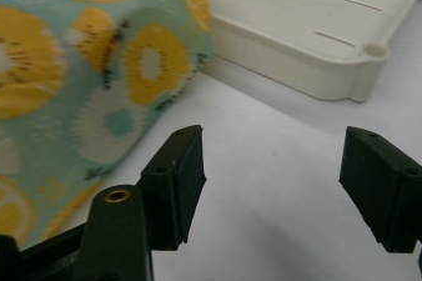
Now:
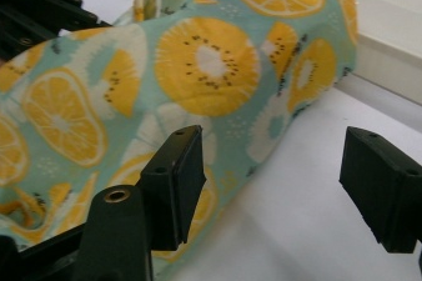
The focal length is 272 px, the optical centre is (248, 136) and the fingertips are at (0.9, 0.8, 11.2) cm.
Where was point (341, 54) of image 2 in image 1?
[189, 40]
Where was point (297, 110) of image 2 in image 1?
[162, 102]
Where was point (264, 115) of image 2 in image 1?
[89, 112]
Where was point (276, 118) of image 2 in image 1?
[115, 113]
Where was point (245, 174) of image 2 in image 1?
[83, 177]
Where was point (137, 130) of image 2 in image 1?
out of view
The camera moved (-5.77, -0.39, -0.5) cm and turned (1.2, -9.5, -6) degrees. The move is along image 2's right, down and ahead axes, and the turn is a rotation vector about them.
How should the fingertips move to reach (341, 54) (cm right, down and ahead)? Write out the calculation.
Same point in image 1: (189, 40)
Lens distortion: small
Without the rotation = (189, 40) rotated by (-1.2, 9.5, 6) degrees = (245, 45)
Disparity in x = 245 - 341 = -96 px
Pixels from centre = 245 - 248 = -3 px
Depth = (focal length × move right - pixels from centre × move ahead) / disparity = (272 × (-5.77) - (-3) × (-0.5)) / (-96) = (-1569.44 - 1.5) / (-96) = -1570.94 / (-96) = 16.4 cm
Right of the camera = (x - centre x) × depth / focal length = (341 - 248) × 16.4 / 272 = 5.6 cm
Down from the camera = (y - centre y) × depth / focal length = (54 - 136) × 16.4 / 272 = -4.9 cm
From the fingertips = (right, down, depth) - fingertips = (5.6, -4.9, 16.4) - (0.9, 0.8, 11.2) = (4.7, -5.7, 5.2) cm
Between the fingers? no
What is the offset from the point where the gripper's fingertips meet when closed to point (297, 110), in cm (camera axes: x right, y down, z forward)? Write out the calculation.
Same point in image 1: (162, 102)
Lens distortion: small
Without the rotation = (162, 102) rotated by (-1.2, 9.5, 6) degrees = (213, 103)
Disparity in x = 213 - 297 = -84 px
Pixels from centre = 213 - 248 = -35 px
Depth = (focal length × move right - pixels from centre × move ahead) / disparity = (272 × (-5.77) - (-35) × (-0.5)) / (-84) = (-1569.44 - 17.5) / (-84) = -1586.94 / (-84) = 18.9 cm
Right of the camera = (x - centre x) × depth / focal length = (297 - 248) × 18.9 / 272 = 3.4 cm
Down from the camera = (y - centre y) × depth / focal length = (110 - 136) × 18.9 / 272 = -1.8 cm
From the fingertips = (right, down, depth) - fingertips = (3.4, -1.8, 18.9) - (0.9, 0.8, 11.2) = (2.5, -2.6, 7.7) cm
Between the fingers? no
